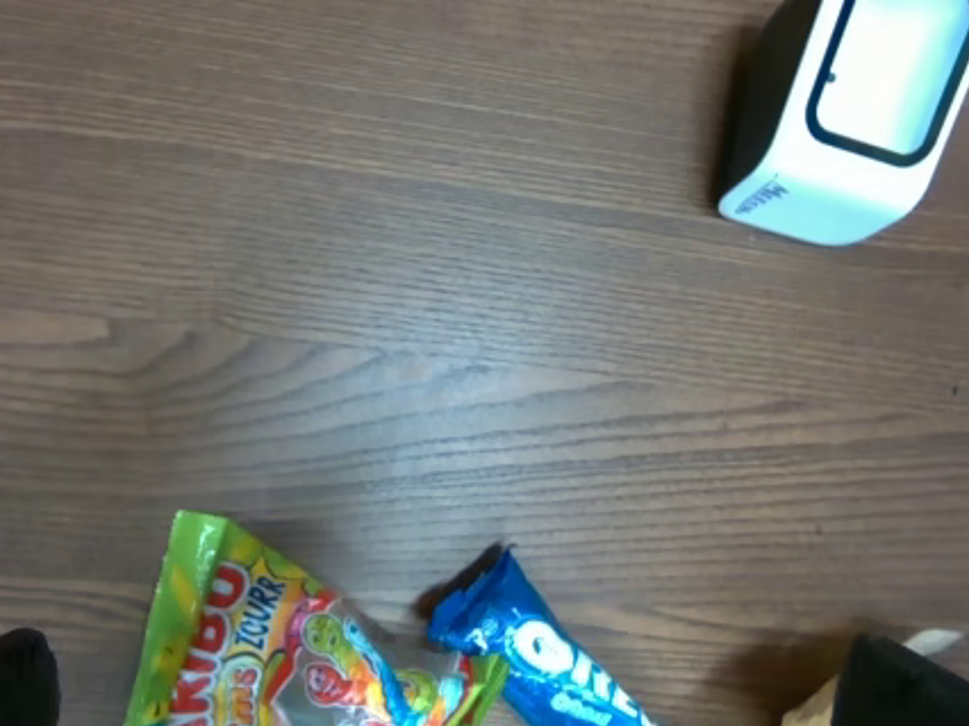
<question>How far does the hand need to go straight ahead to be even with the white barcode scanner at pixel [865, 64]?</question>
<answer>The fingertips would draw even with the white barcode scanner at pixel [865, 64] after a forward move of 12.3 inches.</answer>
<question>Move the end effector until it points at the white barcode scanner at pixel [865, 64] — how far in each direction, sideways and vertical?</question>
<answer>To center the white barcode scanner at pixel [865, 64] on the tool axis, the gripper moves 8.0 inches right and 2.7 inches up.</answer>
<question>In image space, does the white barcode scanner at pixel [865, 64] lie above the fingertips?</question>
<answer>Yes.</answer>
